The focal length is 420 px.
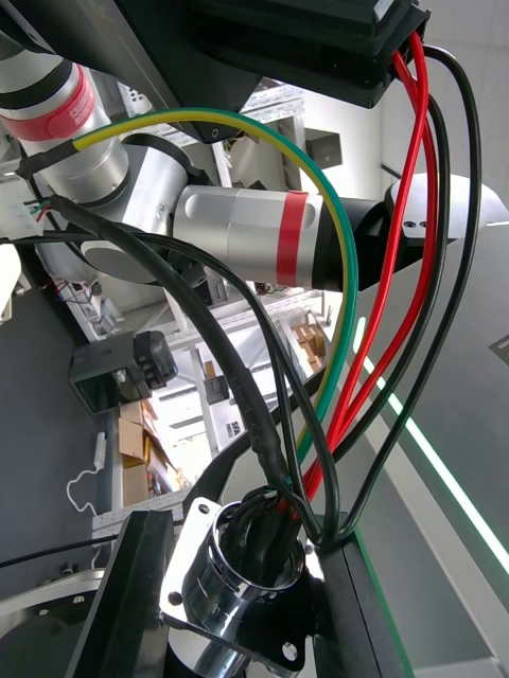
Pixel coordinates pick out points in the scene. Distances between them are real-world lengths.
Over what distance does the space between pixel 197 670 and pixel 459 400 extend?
0.14 metres

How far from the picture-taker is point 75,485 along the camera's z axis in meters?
2.38

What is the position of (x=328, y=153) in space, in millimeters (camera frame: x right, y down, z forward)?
(465, -1114, 2496)

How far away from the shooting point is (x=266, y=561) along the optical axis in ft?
0.29

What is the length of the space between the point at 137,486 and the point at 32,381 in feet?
3.13

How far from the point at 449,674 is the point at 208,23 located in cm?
22.8

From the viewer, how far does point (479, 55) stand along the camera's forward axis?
1.89 meters

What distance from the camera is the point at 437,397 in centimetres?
18.0

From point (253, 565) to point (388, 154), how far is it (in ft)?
10.94

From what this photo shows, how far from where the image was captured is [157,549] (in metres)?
0.09

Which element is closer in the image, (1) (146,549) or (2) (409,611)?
(1) (146,549)

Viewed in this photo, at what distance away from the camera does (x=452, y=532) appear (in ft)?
0.47

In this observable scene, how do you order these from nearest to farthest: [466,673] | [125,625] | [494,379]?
[125,625] < [466,673] < [494,379]

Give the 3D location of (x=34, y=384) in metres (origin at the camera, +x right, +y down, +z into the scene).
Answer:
(-1.143, 0.246, 2.184)

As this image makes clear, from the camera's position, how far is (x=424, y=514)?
0.15m

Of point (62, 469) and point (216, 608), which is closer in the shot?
point (216, 608)

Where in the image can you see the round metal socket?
(241, 577)

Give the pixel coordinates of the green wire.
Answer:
[340,227]

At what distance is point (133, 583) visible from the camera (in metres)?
0.08
